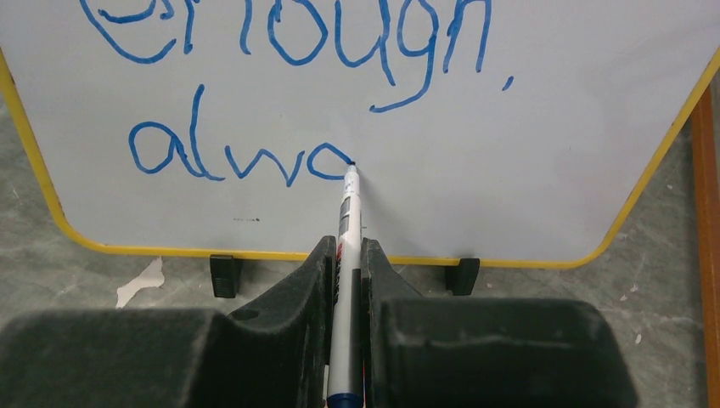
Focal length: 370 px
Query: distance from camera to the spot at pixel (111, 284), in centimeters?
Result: 23.3 centimeters.
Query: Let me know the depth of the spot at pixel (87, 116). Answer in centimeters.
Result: 17.8 centimeters.
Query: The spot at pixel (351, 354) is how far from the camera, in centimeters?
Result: 9.5 centimeters.
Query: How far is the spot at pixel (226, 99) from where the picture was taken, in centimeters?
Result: 18.0 centimeters.
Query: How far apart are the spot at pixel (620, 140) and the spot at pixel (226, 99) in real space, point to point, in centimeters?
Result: 21.6 centimeters.
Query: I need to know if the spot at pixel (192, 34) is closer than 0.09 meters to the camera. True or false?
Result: False.
